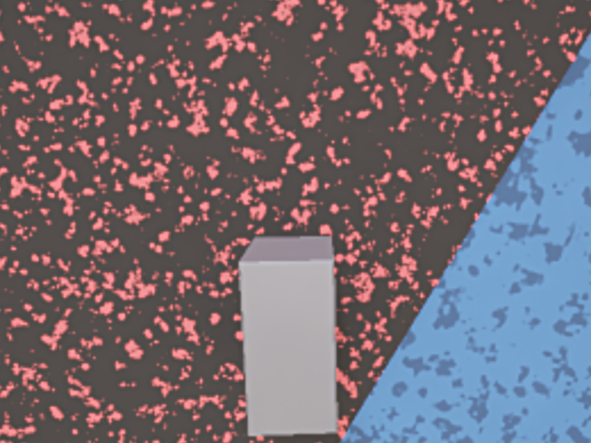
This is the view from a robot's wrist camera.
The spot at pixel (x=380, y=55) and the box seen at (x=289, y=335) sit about 11cm from each other.
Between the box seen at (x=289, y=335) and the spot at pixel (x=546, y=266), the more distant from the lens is the spot at pixel (x=546, y=266).
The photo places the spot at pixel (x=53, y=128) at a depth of 24cm.
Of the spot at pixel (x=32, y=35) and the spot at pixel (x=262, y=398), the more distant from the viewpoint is the spot at pixel (x=32, y=35).
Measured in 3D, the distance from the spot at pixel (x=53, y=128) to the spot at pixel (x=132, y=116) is 3cm.
